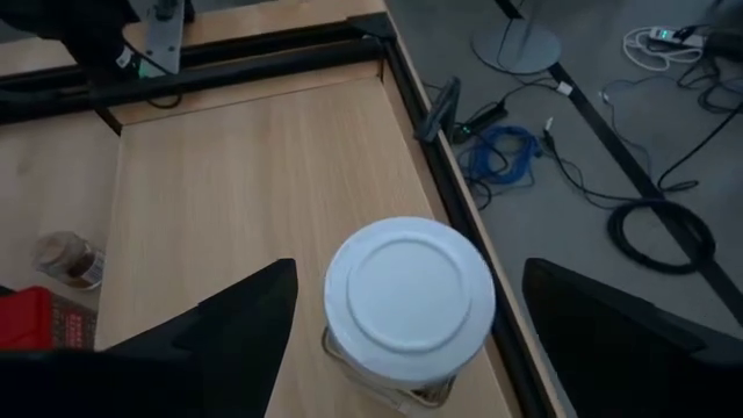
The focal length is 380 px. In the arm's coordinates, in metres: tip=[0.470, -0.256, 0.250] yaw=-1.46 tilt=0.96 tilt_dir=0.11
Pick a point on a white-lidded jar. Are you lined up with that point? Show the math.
White-lidded jar: pixel (409, 296)
Where the gripper would land if lowered vertically: (410, 275)
Gap right in the picture ≈ -0.001 m
Gap up in the picture ≈ -0.010 m
Picture right, in the arm's axes = (cos(yaw), sin(yaw)) = (cos(-1.46), sin(-1.46)) = (0.111, -0.994)
Picture up, in the arm's axes = (-sin(yaw), cos(yaw)) = (0.994, 0.111)
Move = gap right × picture right + gap up × picture up = -0.001 × (0.111, -0.994) + (-0.010) × (0.994, 0.111) = (-0.010, 0.000) m
New position = tip + move = (0.470, -0.256) + (-0.010, 0.000) = (0.460, -0.256) m
Length of the move = √((-0.010)² + 0.000²) = 0.010 m
Lined up (within 0.02 m)? 0.010 < 0.02, so yes
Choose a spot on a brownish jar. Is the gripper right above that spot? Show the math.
Brownish jar: pixel (70, 258)
Where the gripper would land if lowered vertically: (410, 275)
Gap right in the picture ≈ -0.280 m
Gap up in the picture ≈ 0.107 m
Picture right, in the arm's axes = (cos(yaw), sin(yaw)) = (cos(-1.46), sin(-1.46)) = (0.111, -0.994)
Picture up, in the arm's axes = (-sin(yaw), cos(yaw)) = (0.994, 0.111)
Move = gap right × picture right + gap up × picture up = -0.280 × (0.111, -0.994) + 0.107 × (0.994, 0.111) = (0.075, 0.290) m
New position = tip + move = (0.470, -0.256) + (0.075, 0.290) = (0.545, 0.034) m
Length of the move = √(0.075² + 0.290²) = 0.300 m
Lined up (within 0.02 m)? 0.300 ≥ 0.02, so no
